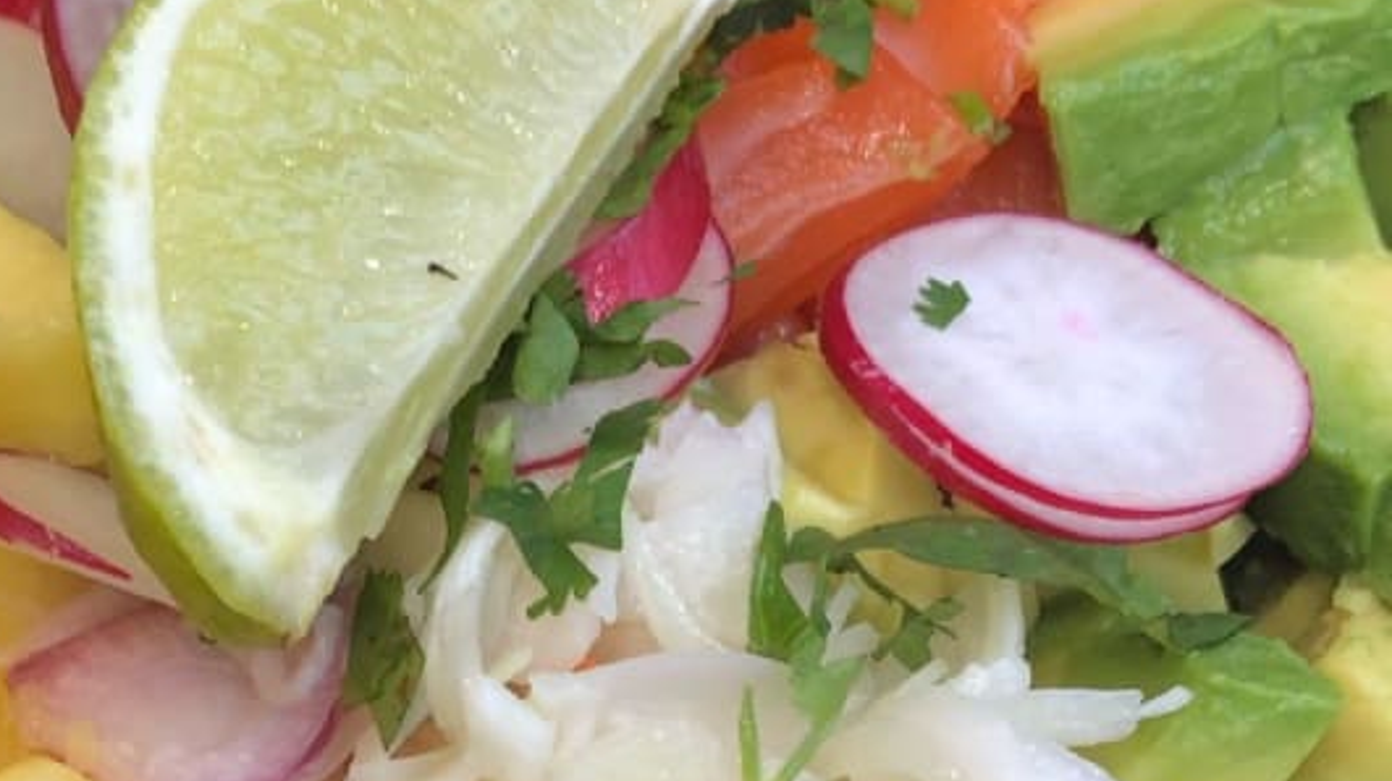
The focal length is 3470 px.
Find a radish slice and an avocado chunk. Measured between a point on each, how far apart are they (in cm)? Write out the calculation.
Radish slice: pixel (1065, 373), depth ≈ 18.8 cm
Avocado chunk: pixel (1204, 732), depth ≈ 18.3 cm
Gap in the image plane ≈ 2.0 cm
Depth gap = 18.8 - 18.3 = 0.5 cm
Straight-line distance = sqrt(gap in the image plane^2 + depth gap^2) = sqrt(2.0^2 + 0.5^2) = 2.1 cm
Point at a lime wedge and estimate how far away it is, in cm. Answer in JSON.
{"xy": [386, 137], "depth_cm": 17.7}
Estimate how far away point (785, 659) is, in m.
0.19
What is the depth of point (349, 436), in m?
0.17
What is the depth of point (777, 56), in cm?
19.8
